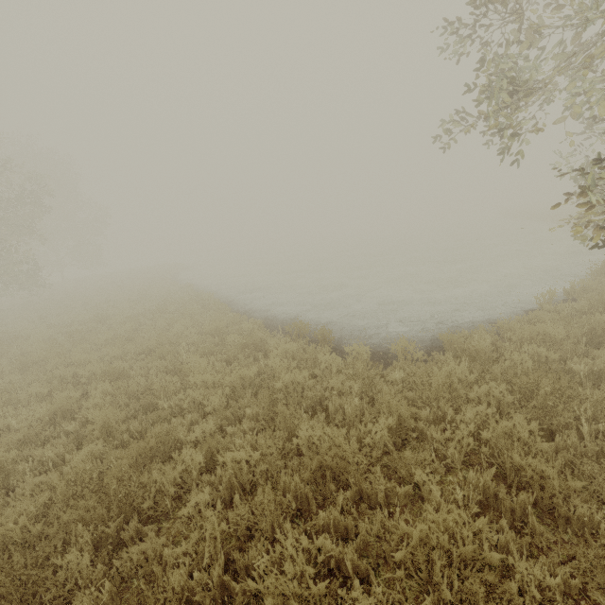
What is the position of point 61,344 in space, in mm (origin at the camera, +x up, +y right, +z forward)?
(-1479, -8456, 10633)

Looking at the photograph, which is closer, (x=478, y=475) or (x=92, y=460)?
(x=478, y=475)

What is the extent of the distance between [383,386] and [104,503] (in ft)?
13.3

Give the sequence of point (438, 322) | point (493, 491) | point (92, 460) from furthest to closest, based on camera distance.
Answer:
point (438, 322) → point (92, 460) → point (493, 491)

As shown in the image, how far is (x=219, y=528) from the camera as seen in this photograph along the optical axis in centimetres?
286

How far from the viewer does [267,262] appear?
107 feet

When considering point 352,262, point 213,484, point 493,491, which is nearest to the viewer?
point 493,491

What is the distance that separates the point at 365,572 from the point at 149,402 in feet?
16.0

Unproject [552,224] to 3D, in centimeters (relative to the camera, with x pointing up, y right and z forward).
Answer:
(677, 2170, 2625)

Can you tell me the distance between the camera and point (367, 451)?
3.88 metres

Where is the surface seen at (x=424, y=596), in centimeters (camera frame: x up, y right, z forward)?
(-247, 103, 253)

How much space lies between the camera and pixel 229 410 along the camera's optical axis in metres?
5.24

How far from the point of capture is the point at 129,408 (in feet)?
19.1

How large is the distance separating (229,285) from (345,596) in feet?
61.2

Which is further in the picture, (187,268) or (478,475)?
(187,268)

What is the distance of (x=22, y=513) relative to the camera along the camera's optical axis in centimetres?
365

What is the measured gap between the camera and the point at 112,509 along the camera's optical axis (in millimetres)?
3439

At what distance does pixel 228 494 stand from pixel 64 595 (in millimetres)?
1612

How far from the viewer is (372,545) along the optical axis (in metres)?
2.98

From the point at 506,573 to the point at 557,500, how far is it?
2.72 ft

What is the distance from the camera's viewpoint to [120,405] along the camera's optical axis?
5.98 meters

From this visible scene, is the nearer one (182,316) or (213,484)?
(213,484)
